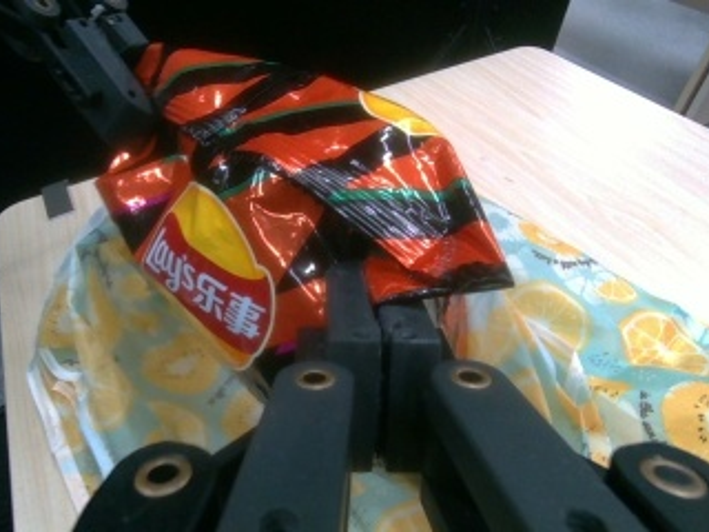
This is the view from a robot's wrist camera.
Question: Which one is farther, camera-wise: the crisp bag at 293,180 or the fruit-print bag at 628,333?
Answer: the fruit-print bag

